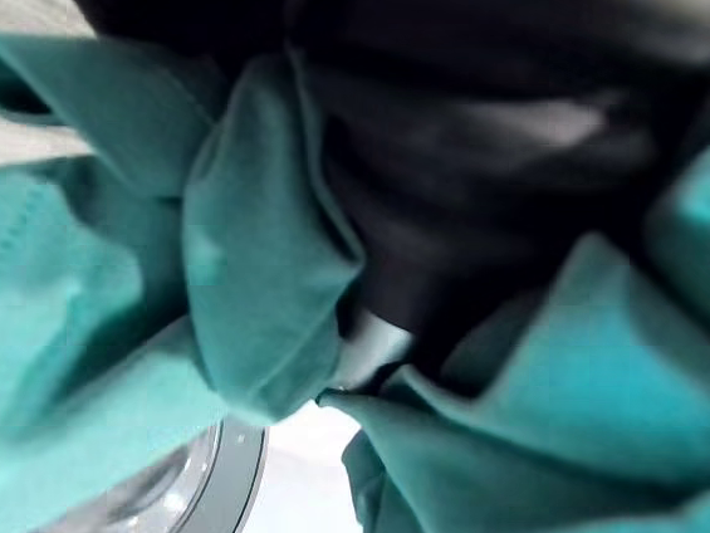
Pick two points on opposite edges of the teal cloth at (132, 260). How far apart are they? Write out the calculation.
True span: about 9.1 cm
Endpoints: (132, 43), (132, 472)
Span in the image = 472 - 43 = 429 px
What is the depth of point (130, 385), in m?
0.072
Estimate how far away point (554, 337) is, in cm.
5.0
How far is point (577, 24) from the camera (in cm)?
3.8
